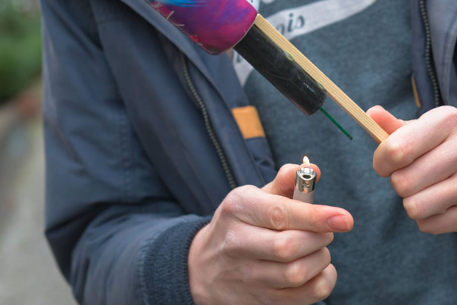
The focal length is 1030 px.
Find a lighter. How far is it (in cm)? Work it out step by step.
Pixel: (305, 183)
Endpoints: (304, 201), (306, 156)
Span in pixels = √((306 - 304)² + (201 - 156)²) = 45 px
Actual span ≈ 3.1 cm
Distance = focal length × actual span / span in pixels = 1030 × 3.1 / 45 = 71.0 cm
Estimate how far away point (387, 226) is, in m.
0.908
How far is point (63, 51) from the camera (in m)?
0.927
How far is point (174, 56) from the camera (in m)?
0.913
